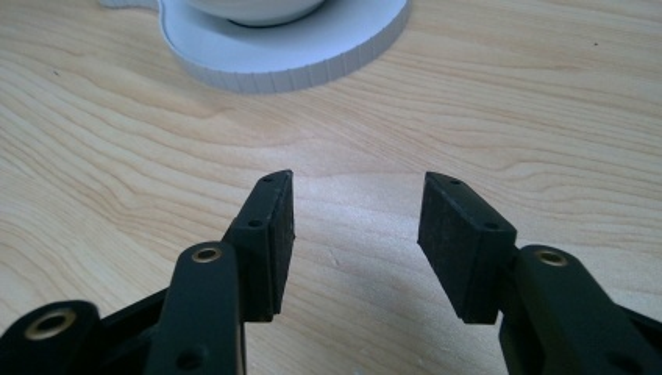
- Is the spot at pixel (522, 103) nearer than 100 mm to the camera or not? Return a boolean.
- false
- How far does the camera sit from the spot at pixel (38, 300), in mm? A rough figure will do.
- approximately 146 mm
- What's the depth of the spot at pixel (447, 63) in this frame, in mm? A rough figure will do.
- approximately 190 mm
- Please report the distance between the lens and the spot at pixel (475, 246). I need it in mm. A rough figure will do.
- approximately 74 mm
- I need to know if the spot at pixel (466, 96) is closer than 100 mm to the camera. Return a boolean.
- false
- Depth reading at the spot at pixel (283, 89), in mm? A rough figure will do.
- approximately 192 mm
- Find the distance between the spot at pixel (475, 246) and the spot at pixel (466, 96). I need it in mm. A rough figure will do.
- approximately 125 mm
